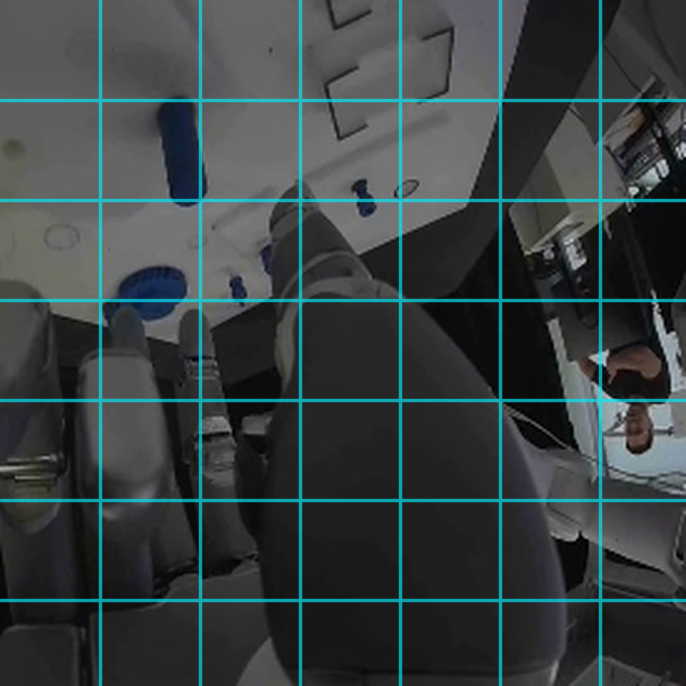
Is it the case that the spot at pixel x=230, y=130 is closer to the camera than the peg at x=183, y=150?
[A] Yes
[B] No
[B] No
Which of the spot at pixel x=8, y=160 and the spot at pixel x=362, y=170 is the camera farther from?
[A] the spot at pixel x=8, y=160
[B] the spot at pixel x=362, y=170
[B] the spot at pixel x=362, y=170
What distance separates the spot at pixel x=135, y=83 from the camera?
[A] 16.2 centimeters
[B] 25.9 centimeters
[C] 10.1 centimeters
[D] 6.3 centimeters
[C] 10.1 centimeters
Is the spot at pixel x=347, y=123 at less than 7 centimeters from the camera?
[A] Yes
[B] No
[B] No
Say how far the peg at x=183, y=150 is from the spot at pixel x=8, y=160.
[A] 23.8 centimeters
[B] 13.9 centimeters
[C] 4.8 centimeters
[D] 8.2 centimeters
[D] 8.2 centimeters
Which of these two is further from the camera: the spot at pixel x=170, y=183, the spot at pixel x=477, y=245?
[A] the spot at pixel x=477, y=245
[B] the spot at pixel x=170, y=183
[A] the spot at pixel x=477, y=245
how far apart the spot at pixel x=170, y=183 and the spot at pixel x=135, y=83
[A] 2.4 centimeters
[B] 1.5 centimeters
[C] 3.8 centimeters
[C] 3.8 centimeters
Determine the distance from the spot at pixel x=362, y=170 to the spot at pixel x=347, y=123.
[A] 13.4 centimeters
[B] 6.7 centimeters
[B] 6.7 centimeters
